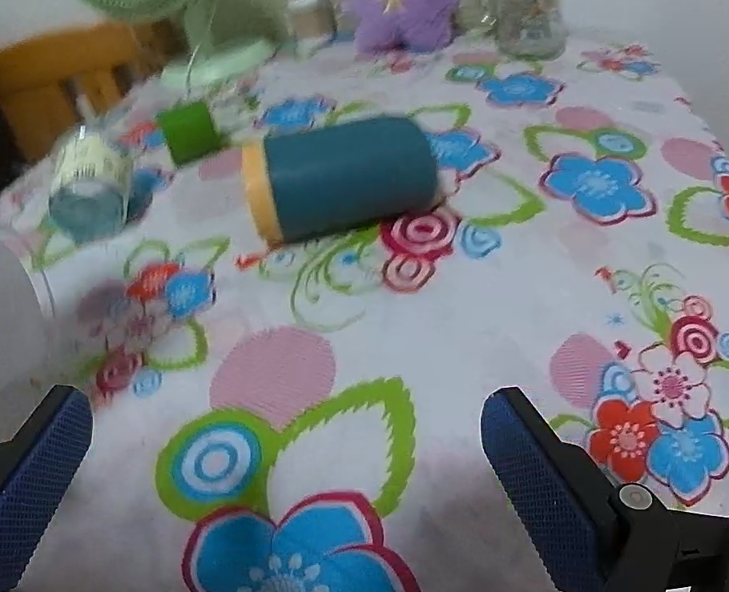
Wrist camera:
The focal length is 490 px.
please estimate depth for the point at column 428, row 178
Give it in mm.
275 millimeters
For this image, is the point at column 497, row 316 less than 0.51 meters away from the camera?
yes
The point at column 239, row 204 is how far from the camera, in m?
0.337 meters
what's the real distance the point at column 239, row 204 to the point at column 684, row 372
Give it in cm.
29.5 centimeters
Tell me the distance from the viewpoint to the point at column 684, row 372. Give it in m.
0.187 meters
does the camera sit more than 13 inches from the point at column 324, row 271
no
